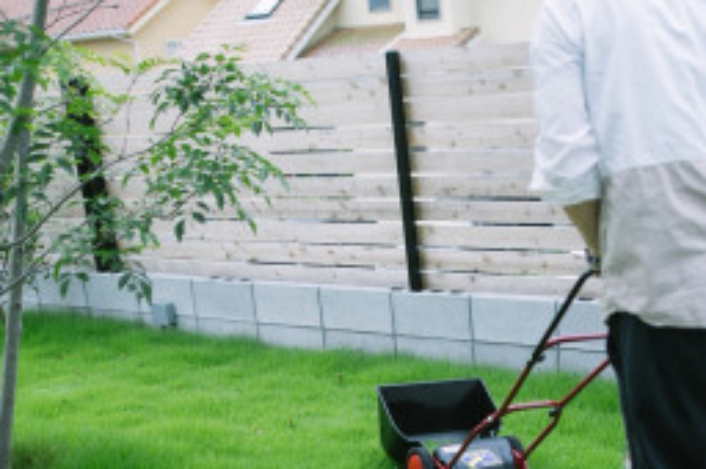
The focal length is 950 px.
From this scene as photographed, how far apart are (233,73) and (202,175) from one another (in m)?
0.49

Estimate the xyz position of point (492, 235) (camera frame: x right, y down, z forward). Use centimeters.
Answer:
(75, 1, 508)

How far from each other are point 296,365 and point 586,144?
3740 mm

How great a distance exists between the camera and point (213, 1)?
26.3m

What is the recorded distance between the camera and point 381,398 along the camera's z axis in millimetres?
3724

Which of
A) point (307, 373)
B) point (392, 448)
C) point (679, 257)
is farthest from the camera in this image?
point (307, 373)

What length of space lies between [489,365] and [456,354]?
23 cm

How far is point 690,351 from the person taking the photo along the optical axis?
188 centimetres

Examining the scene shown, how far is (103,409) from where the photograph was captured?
4798 mm

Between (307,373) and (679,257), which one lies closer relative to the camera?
(679,257)

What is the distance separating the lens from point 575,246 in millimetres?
4781

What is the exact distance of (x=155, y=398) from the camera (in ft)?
16.4

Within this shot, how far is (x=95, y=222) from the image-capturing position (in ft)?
12.4

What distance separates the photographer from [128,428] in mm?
4397

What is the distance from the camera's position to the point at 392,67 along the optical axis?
521cm

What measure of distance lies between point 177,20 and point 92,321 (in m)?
18.9

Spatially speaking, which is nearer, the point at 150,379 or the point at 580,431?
the point at 580,431

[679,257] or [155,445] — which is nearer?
[679,257]

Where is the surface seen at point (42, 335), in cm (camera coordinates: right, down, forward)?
(-199, 69, 674)

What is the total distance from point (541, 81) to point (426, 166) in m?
3.28

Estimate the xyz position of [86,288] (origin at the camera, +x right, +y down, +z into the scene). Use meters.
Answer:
(-1.79, 0.40, 7.04)

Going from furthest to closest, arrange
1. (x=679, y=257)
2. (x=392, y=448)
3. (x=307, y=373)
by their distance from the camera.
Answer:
(x=307, y=373), (x=392, y=448), (x=679, y=257)

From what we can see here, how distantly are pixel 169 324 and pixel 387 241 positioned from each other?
6.06 ft
